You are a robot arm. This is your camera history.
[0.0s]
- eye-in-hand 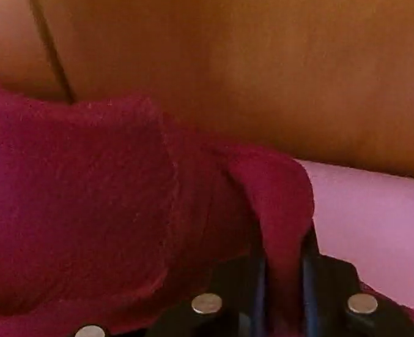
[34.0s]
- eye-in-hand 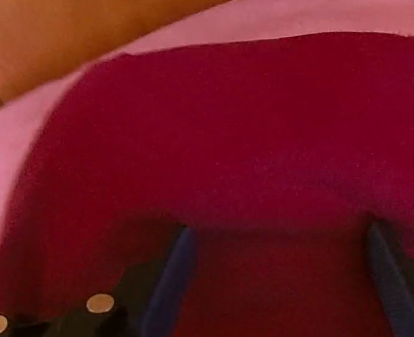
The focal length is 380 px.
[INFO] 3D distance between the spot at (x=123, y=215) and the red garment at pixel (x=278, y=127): 66 mm.
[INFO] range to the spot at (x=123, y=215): 139 mm.
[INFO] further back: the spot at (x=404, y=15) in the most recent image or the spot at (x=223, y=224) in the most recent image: The spot at (x=404, y=15) in the most recent image.
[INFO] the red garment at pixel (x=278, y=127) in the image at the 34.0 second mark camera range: 133 mm.
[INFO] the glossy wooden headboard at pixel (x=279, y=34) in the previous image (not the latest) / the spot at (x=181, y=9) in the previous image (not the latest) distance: 64 mm.
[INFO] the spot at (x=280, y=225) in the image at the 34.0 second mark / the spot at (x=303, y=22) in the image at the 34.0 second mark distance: 265 mm.
